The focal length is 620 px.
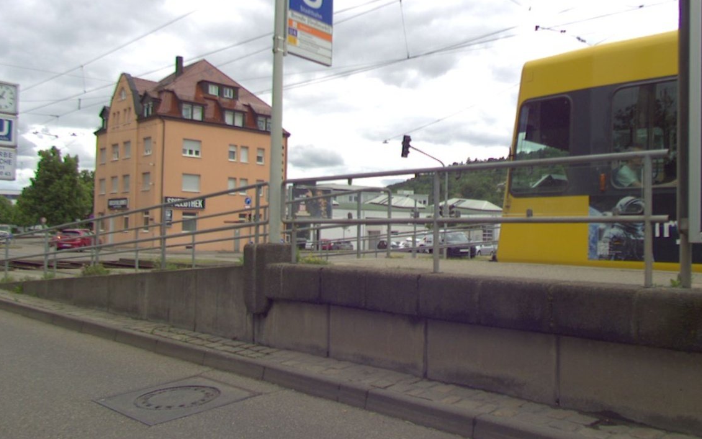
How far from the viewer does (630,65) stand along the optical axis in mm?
6456

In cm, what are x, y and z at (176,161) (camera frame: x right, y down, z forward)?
(-1586, -523, 5801)

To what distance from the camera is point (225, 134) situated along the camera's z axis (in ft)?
201

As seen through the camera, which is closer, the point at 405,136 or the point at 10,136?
the point at 10,136

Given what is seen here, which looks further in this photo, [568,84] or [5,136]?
[5,136]

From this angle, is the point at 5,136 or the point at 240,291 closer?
the point at 240,291

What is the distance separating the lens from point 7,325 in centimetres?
887

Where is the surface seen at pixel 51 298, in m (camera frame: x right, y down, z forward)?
(-4.87, 1.26, 10.53)

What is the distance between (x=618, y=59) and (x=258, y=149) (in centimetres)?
5864

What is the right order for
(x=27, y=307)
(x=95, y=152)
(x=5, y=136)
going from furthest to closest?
(x=95, y=152) → (x=5, y=136) → (x=27, y=307)

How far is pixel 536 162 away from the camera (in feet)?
15.0

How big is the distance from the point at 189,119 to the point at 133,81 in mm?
8224

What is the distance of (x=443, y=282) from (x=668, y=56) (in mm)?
3544

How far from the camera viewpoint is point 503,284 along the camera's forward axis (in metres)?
4.52

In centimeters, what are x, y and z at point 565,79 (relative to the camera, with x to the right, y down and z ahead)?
(249, -157, 699)

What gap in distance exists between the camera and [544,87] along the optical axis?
7224 mm

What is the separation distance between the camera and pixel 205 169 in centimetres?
5986

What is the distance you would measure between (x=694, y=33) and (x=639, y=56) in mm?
2694

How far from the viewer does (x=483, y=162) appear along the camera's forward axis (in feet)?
16.4

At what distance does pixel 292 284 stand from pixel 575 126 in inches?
142

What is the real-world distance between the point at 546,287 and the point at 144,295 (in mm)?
6098

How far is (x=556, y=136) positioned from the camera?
8.13 m

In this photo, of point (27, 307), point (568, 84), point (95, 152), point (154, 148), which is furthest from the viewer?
point (95, 152)
